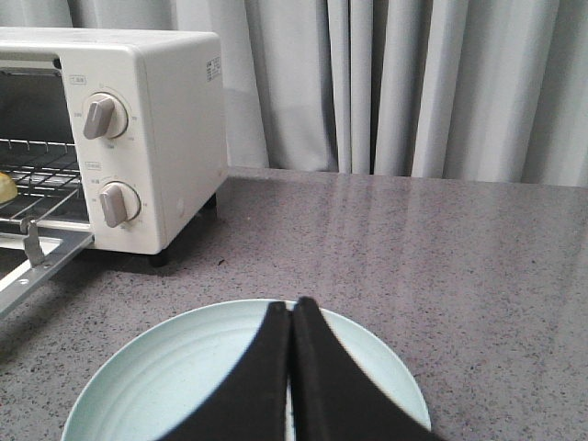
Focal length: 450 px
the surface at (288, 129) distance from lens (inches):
28.8
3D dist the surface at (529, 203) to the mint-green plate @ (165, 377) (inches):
19.8
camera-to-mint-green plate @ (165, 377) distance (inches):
11.9
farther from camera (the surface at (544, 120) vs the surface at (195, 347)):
surface at (544, 120)
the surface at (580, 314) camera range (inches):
15.0
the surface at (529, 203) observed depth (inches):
23.3
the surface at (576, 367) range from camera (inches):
12.8
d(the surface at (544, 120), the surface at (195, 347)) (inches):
24.0
